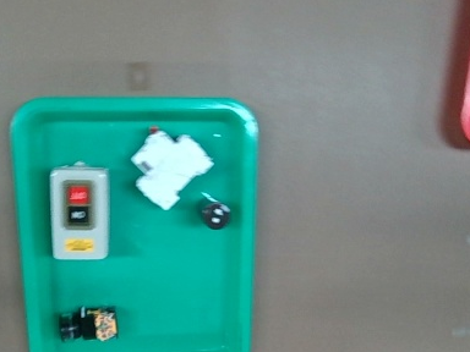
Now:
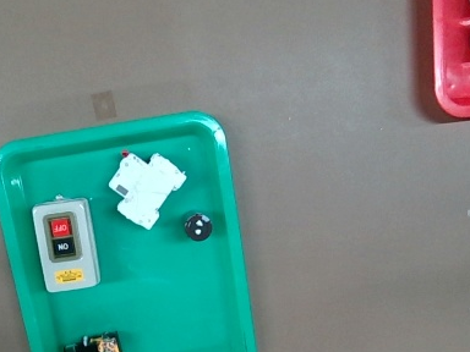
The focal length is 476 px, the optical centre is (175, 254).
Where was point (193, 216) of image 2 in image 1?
[213, 204]
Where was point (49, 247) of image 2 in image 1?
[63, 213]
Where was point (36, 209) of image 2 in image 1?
[56, 172]
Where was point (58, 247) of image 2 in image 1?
[72, 214]
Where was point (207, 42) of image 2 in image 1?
[252, 29]
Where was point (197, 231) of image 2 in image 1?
[215, 219]
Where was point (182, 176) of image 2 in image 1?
[209, 162]
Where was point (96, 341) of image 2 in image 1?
[93, 314]
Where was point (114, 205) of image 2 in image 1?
[133, 180]
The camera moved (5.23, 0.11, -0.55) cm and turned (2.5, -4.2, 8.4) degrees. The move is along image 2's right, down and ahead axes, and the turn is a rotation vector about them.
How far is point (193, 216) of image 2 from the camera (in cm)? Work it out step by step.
Same point in image 1: (213, 204)
Lens distortion: small
With the camera's turn undone = (213, 204) rotated by (-2.5, 4.2, -8.4) degrees = (242, 217)
Disparity in x = 242 - 193 = 49 px
Pixels from centre = 242 - 175 = 67 px
Depth = (focal length * move right - pixels from centre * move ahead) / disparity = (476 * 5.23 - 67 * (-0.55)) / 49 = (2489.48 - (-36.85)) / 49 = 2526.33 / 49 = 51.6 cm
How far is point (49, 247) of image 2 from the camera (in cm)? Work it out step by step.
Same point in image 1: (63, 213)
Lens distortion: small
With the camera's turn undone = (63, 213) rotated by (-2.5, 4.2, -8.4) degrees = (96, 248)
Disparity in x = 96 - 49 = 47 px
Pixels from centre = 96 - 175 = -79 px
Depth = (focal length * move right - pixels from centre * move ahead) / disparity = (476 * 5.23 - (-79) * (-0.55)) / 47 = (2489.48 - 43.45) / 47 = 2446.03 / 47 = 52.0 cm
